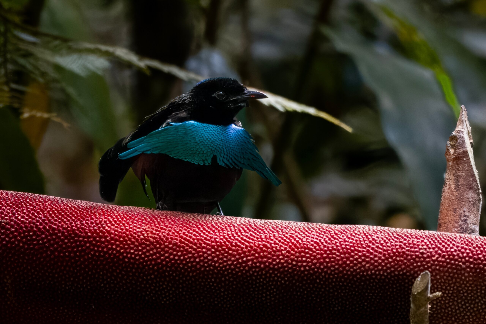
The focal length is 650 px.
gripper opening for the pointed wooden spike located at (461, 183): 35 millimetres
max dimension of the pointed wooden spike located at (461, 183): 131 millimetres
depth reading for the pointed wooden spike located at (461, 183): 673 millimetres
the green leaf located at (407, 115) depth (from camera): 1008 millimetres
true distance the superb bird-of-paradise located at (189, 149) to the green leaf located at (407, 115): 487 millimetres
